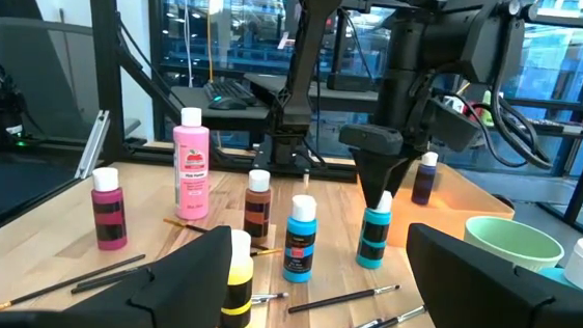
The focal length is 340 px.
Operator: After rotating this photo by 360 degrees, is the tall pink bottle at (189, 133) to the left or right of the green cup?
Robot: left
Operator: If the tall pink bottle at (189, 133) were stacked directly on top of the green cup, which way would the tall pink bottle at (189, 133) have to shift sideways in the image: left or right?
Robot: right
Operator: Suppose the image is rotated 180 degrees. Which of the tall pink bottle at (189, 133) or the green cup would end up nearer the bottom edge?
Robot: the tall pink bottle
